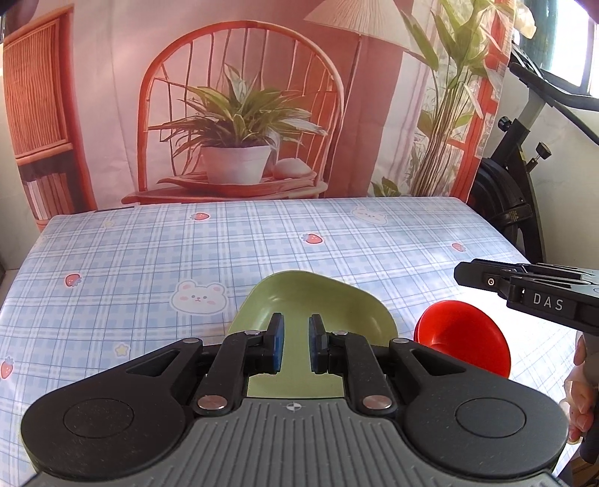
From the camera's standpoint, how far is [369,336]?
0.268 metres

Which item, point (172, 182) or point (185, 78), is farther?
point (172, 182)

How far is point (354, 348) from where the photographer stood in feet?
0.292

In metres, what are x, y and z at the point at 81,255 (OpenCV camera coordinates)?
(-0.319, 0.003, 0.332)

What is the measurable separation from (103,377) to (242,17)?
20.92 inches

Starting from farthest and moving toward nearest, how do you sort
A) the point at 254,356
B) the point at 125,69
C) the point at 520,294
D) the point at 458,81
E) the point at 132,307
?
the point at 458,81 → the point at 125,69 → the point at 132,307 → the point at 520,294 → the point at 254,356

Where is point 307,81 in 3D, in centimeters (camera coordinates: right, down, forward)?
(2.6, -33.1, 46.8)

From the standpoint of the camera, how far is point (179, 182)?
539mm

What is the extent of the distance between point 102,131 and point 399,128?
2.134ft

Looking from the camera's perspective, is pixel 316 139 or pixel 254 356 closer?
pixel 254 356

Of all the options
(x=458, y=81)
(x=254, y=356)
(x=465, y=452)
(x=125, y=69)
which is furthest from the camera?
(x=458, y=81)

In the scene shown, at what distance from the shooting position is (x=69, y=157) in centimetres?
40.8

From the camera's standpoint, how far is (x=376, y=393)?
62mm

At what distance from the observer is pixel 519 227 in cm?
68.6

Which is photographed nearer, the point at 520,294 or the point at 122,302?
the point at 520,294

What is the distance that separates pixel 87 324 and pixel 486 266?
0.396 m

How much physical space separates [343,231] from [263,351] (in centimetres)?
36.8

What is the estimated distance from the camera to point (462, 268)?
7.55 inches

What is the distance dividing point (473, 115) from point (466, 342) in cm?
65.5

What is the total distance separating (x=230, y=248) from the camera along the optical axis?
0.383m

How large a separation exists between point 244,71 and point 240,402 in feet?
1.712

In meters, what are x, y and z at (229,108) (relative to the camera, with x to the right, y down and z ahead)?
(-0.121, -0.270, 0.466)

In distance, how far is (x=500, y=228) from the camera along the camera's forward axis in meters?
0.729
